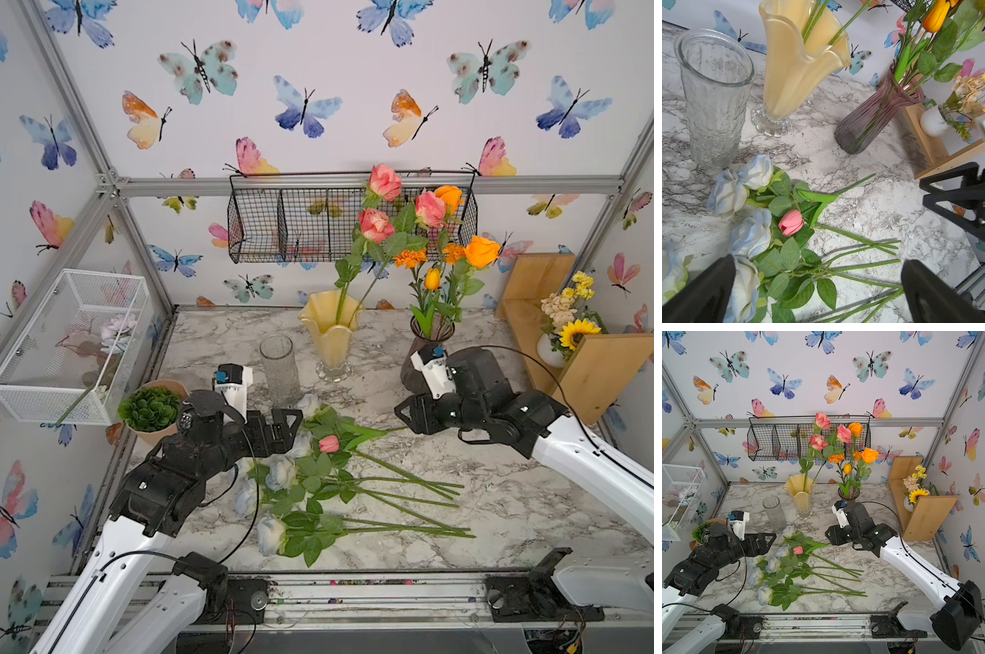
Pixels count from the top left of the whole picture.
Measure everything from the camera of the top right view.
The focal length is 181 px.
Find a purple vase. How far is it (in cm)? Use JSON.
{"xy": [873, 120], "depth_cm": 41.3}
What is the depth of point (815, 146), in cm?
47.3
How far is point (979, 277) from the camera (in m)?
0.57
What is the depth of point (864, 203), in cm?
47.1
